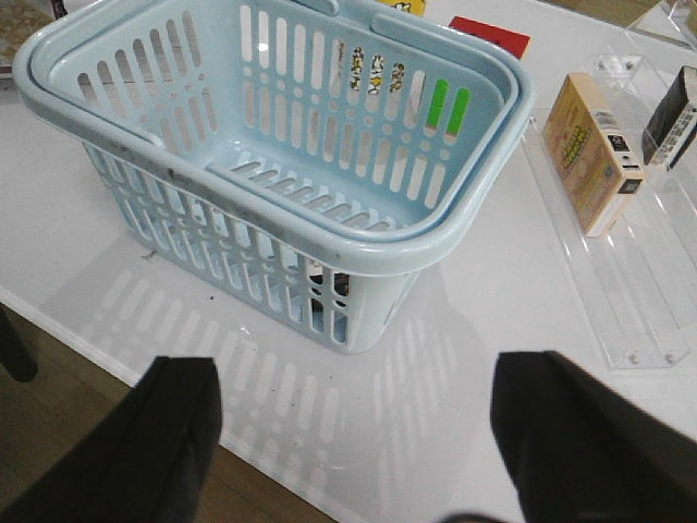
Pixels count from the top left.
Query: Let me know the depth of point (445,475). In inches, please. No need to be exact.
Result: The depth is 15 inches.
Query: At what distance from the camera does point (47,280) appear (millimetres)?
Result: Maybe 465 millimetres.
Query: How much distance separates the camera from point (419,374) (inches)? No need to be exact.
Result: I'd estimate 17 inches.
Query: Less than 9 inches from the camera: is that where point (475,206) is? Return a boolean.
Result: False
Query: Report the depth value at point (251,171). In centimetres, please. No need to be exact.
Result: 55 centimetres or so.
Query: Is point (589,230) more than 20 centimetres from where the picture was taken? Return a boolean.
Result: True
